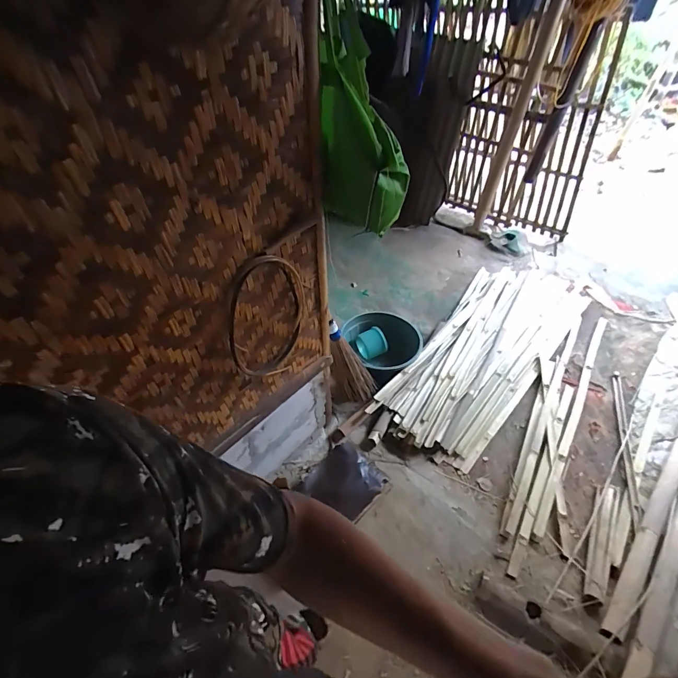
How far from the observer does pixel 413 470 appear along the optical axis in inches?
63.00

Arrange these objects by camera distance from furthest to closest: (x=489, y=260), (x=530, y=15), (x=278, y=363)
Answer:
1. (x=489, y=260)
2. (x=530, y=15)
3. (x=278, y=363)

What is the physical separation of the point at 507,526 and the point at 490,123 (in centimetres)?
236.0

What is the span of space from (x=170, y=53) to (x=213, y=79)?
0.073 m

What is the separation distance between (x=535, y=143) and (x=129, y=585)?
280.1 cm

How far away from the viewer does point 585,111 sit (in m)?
2.137

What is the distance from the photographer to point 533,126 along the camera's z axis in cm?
227.9

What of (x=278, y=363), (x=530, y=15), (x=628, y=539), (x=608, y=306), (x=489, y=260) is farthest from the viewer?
(x=489, y=260)

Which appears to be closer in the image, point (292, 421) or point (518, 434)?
point (292, 421)

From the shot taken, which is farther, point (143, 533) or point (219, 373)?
point (219, 373)

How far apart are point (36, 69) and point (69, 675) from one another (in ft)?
2.125

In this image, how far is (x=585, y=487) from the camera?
1579 millimetres

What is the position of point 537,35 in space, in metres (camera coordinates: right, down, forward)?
(1.055, -1.610, 2.009)

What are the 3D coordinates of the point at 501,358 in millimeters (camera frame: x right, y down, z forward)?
(839, 101, 1959)

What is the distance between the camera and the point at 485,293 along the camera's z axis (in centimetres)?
231.1

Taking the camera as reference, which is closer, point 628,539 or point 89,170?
point 89,170

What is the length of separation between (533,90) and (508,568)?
244.1cm

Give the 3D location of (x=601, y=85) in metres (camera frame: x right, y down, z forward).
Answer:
(1.406, -1.353, 2.024)

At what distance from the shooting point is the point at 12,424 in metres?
0.164

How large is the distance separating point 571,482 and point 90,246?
1863 millimetres

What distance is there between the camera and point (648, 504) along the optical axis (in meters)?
1.494

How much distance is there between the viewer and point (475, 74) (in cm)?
227.4

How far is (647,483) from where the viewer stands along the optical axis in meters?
1.572
